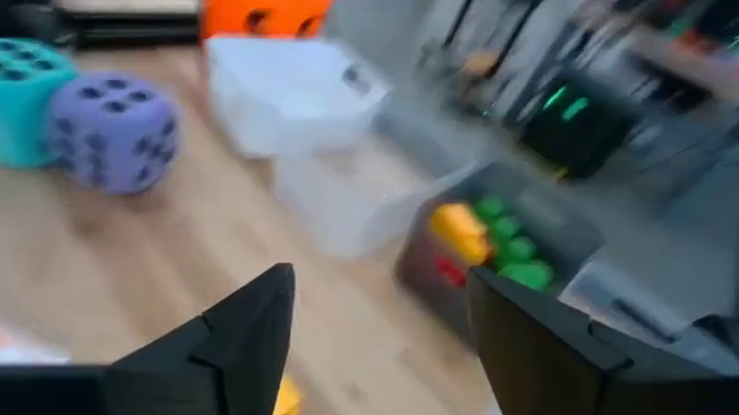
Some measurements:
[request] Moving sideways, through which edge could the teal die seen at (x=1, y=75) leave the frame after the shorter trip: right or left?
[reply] left
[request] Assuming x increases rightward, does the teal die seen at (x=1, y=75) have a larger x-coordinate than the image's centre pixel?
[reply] no
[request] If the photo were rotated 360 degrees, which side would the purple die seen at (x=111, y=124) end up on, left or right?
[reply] left
